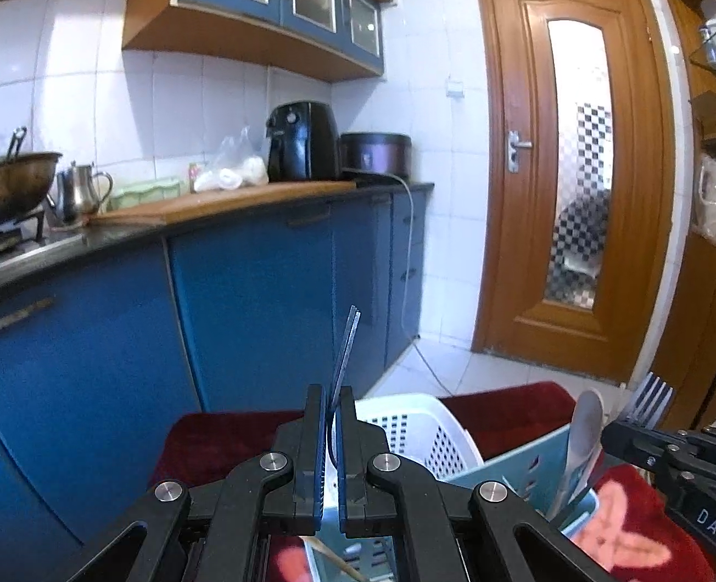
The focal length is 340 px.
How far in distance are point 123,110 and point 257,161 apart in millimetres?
460

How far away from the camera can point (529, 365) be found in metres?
1.47

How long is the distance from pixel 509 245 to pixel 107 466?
1.54m

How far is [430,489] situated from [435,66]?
1635 millimetres

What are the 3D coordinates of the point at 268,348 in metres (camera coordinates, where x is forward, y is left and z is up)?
(0.741, 0.201, -0.131)

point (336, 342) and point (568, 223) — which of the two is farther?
point (568, 223)

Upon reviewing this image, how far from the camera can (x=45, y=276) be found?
300 millimetres

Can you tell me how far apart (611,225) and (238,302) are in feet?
4.69

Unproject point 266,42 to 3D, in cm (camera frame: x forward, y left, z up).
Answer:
(88.0, 28.7, 83.6)

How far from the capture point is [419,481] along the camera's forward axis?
0.07 meters

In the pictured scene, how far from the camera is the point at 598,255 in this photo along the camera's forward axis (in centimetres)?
120.1

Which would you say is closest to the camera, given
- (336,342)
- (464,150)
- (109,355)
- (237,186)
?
(109,355)

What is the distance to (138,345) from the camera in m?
0.45

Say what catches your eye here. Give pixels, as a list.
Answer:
- chopstick (346, 567)
- steel fork (348, 336)

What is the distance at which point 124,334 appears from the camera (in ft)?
1.40

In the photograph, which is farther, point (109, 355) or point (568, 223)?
point (568, 223)

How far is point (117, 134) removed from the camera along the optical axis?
71.9cm

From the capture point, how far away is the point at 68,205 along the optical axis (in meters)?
0.57
